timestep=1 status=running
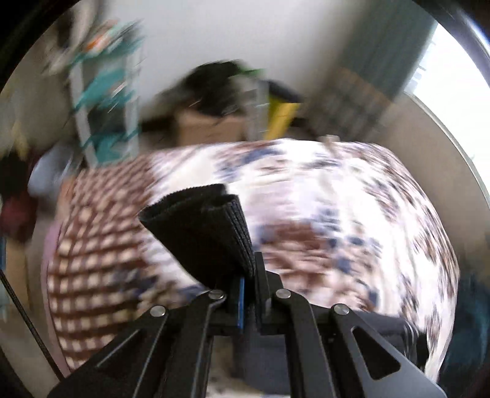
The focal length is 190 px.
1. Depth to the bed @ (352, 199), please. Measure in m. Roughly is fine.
0.44 m
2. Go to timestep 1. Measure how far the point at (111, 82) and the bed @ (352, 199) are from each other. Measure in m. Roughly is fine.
0.95 m
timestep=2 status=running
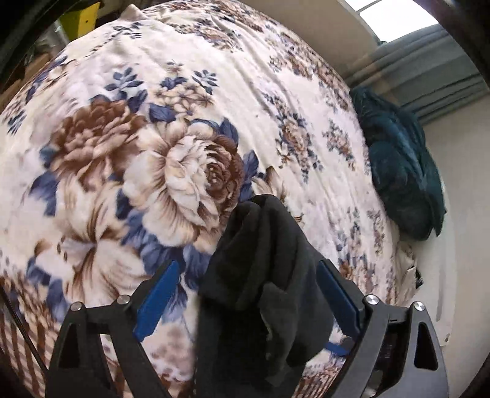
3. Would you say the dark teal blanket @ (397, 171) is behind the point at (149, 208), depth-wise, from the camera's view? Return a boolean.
true
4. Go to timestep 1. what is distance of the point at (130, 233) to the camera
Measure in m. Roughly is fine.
0.23 m
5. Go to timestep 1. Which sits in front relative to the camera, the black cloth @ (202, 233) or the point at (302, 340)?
the point at (302, 340)
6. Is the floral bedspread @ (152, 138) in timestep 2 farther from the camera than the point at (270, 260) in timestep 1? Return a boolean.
false
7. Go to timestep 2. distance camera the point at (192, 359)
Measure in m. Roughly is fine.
0.17 m
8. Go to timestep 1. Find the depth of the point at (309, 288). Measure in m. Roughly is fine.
0.26 m
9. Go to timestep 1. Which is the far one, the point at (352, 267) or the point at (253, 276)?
the point at (352, 267)
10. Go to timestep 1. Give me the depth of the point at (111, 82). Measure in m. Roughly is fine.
0.47 m
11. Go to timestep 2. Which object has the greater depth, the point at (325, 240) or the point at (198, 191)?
the point at (325, 240)
